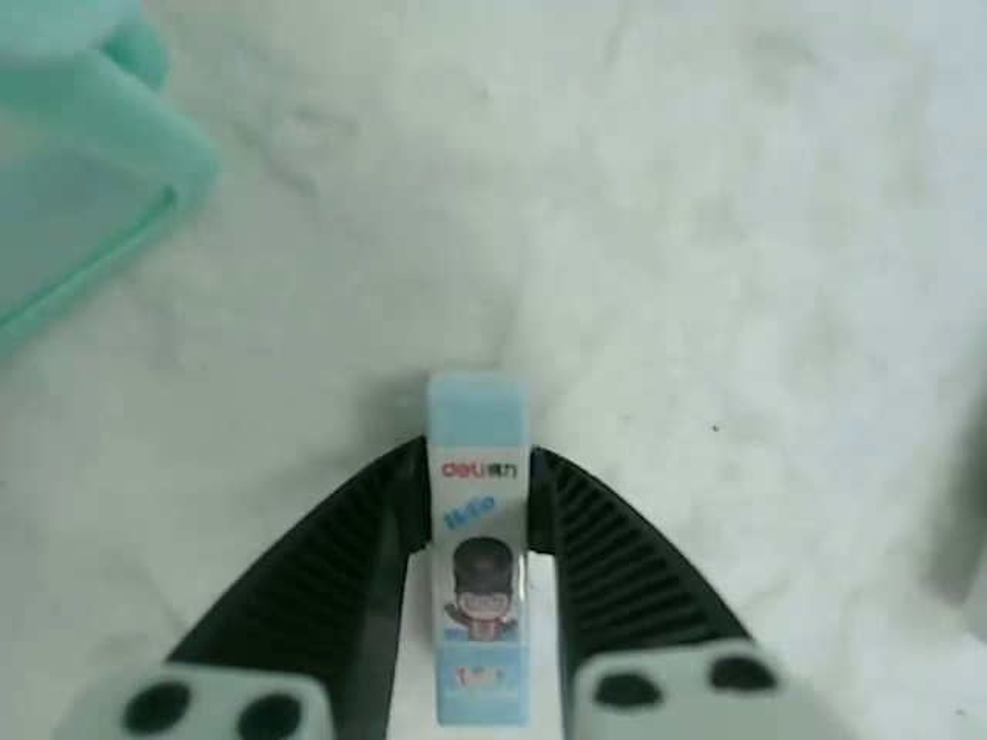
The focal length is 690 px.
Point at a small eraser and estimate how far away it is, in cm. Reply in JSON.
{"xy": [478, 409], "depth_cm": 11.5}
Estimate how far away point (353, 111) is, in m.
0.117
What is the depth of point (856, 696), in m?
0.139
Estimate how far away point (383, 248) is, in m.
0.120
